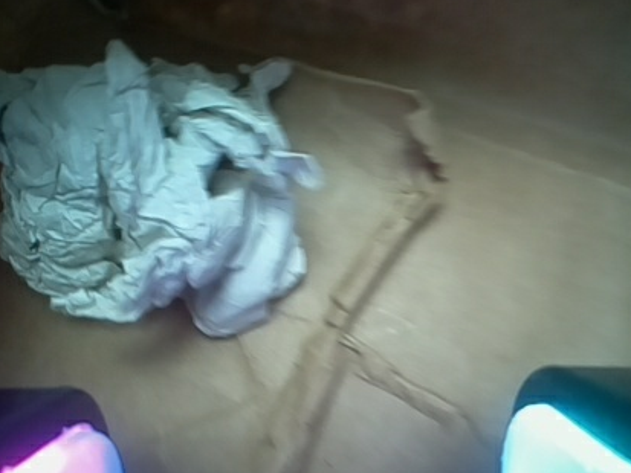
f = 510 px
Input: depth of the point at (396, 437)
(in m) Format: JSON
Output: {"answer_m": 0.098}
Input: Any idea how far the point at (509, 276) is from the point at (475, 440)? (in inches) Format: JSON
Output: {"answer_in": 1.3}
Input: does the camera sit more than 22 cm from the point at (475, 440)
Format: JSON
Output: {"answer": false}
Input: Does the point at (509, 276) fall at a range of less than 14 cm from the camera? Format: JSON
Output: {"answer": true}
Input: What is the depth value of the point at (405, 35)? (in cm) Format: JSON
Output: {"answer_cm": 11.7}
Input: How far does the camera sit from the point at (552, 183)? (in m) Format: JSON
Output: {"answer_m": 0.114}
